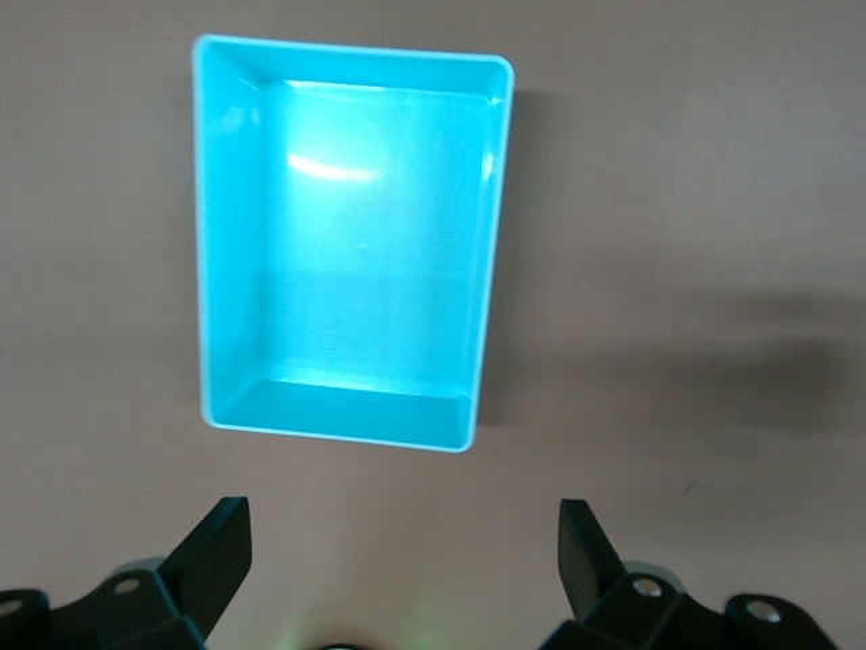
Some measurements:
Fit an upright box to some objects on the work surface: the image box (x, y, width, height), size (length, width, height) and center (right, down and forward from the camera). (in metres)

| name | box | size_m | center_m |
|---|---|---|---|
| blue plastic bin | [193, 35, 321, 416] | [0.324, 0.245, 0.092] | [-0.071, -0.065, 0.479] |

